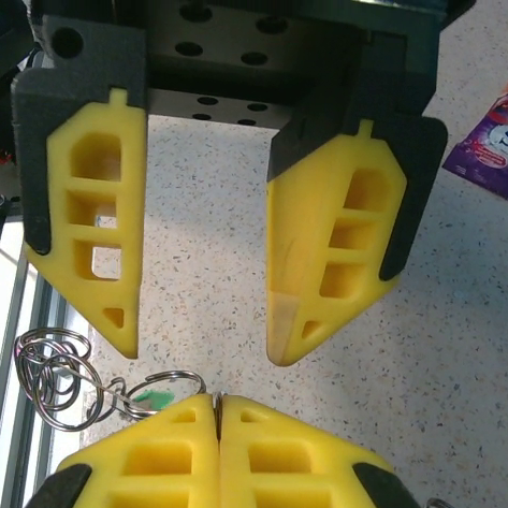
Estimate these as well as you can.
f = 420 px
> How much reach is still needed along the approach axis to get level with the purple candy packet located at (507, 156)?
11.4 in
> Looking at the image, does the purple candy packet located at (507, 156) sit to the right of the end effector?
yes
